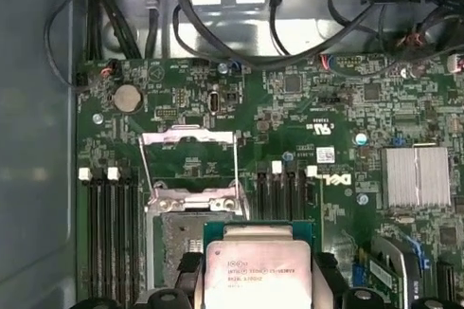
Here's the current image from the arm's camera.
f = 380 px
1. how wide would u say the silver heatsink at (415, 172) is
[inches]
~1.8 inches
2. How far from the camera would you say the silver heatsink at (415, 172) is in inches?
~10.4 inches
